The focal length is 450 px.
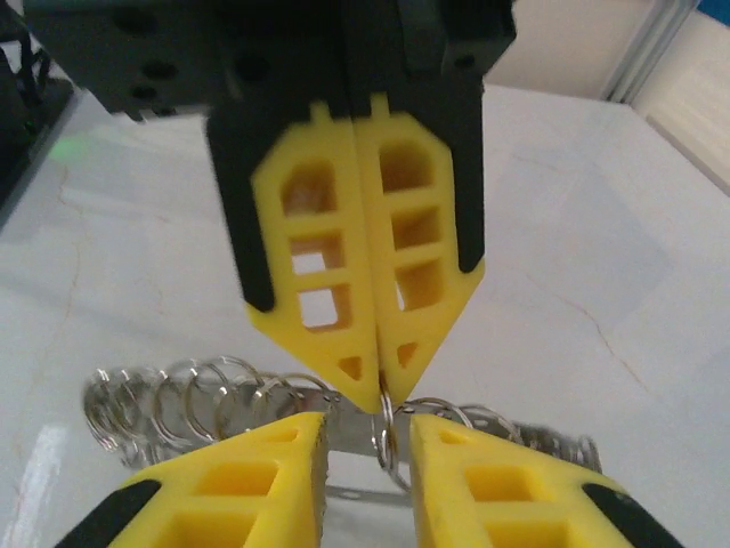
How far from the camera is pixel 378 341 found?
94 millimetres

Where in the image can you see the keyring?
(207, 394)

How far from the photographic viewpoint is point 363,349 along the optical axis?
0.305 feet

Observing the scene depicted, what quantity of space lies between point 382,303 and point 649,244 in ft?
1.403

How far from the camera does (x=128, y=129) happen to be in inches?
15.40

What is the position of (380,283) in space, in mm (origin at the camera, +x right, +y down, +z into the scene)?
(4, 2, 90)

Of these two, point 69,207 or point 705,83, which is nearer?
point 69,207

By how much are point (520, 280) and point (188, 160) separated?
0.290 metres

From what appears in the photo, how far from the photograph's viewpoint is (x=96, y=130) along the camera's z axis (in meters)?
0.381

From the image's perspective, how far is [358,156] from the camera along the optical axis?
8.3 cm

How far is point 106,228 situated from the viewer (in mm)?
307

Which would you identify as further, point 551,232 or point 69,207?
point 551,232

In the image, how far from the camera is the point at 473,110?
0.281ft

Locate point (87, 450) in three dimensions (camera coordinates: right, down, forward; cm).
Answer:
(-13.1, 8.4, 21.0)

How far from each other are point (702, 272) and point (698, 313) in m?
0.065

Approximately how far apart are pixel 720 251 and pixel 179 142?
52.5cm

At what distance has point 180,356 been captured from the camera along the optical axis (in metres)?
0.252

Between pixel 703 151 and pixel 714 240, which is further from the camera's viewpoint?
pixel 703 151
